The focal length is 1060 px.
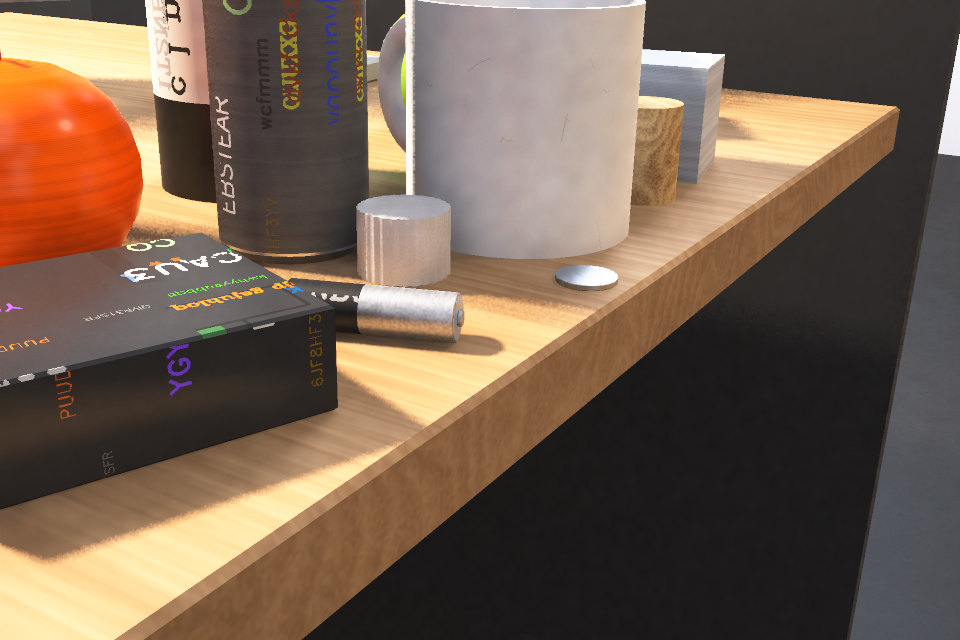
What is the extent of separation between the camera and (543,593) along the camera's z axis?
3.662 feet

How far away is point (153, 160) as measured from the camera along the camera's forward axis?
0.50 m

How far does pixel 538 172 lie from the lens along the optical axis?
360 mm

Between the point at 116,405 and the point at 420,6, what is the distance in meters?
0.19

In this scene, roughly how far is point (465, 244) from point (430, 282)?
0.03m

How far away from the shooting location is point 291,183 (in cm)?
34.6

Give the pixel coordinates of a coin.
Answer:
[586,278]

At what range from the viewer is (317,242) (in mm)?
356

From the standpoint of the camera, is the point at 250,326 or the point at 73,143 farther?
the point at 73,143

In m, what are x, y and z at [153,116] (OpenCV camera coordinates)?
(-0.185, -0.115, 0.598)

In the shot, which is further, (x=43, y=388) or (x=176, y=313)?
(x=176, y=313)

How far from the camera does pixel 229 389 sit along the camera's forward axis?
23.7 centimetres

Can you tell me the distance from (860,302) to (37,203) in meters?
0.70

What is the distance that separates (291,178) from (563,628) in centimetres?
86.9

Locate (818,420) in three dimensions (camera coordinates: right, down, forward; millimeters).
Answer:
(287, 85, 896)

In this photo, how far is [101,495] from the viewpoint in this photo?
0.22 m

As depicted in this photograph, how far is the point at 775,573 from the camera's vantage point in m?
0.96

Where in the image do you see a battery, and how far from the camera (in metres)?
(390, 310), 0.293 metres

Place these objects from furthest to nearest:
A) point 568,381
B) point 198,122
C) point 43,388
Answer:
point 198,122, point 568,381, point 43,388
